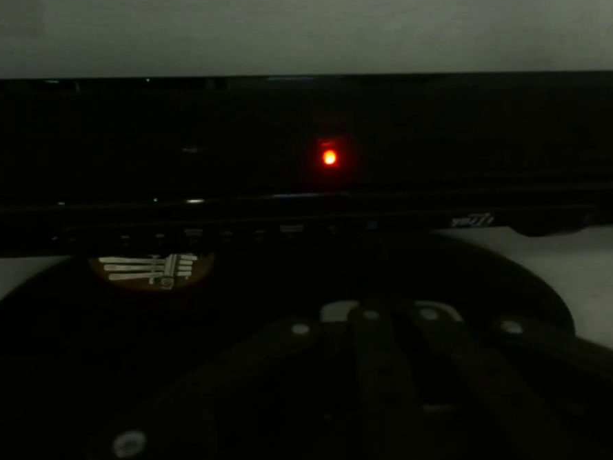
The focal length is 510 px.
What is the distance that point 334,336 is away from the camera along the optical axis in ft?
0.41

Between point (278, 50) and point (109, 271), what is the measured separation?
0.478 feet

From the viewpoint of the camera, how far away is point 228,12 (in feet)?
0.75

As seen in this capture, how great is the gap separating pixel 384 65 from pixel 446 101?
0.162 feet

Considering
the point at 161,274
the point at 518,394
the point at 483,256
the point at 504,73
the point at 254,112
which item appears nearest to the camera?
the point at 518,394

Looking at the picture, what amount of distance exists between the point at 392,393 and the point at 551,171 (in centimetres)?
15.3

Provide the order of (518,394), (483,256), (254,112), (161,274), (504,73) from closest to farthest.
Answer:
1. (518,394)
2. (254,112)
3. (504,73)
4. (161,274)
5. (483,256)

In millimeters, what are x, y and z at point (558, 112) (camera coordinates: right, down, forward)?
(107, -50, 220)

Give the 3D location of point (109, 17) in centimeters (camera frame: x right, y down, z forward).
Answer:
(-8.9, -9.6, 22.4)

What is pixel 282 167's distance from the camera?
194 millimetres

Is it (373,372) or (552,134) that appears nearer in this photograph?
(373,372)

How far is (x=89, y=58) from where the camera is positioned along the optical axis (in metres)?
0.23

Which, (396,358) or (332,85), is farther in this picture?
(332,85)

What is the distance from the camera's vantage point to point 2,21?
0.22m

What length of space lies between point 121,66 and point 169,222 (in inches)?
3.83

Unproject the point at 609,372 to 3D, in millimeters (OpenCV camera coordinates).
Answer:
(60, 28, 103)

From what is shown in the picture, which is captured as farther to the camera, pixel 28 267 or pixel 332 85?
pixel 28 267

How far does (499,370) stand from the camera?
97 millimetres

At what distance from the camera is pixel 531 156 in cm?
20.9

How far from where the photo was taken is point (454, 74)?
0.744 ft

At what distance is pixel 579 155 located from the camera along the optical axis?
0.21m

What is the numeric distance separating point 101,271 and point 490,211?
0.20 meters

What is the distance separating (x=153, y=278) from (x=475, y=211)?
0.17 m
